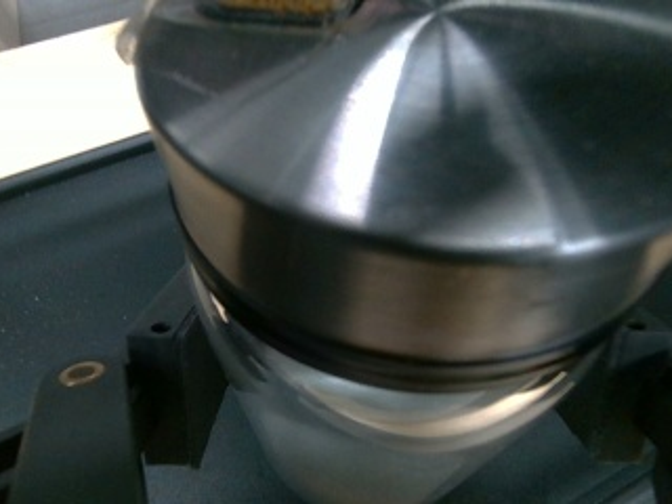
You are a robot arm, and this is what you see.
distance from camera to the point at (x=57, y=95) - 25 cm
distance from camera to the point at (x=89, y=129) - 23 cm
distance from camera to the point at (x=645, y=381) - 7 cm
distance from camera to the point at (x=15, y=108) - 25 cm
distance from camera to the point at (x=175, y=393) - 7 cm
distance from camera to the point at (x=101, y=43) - 29 cm
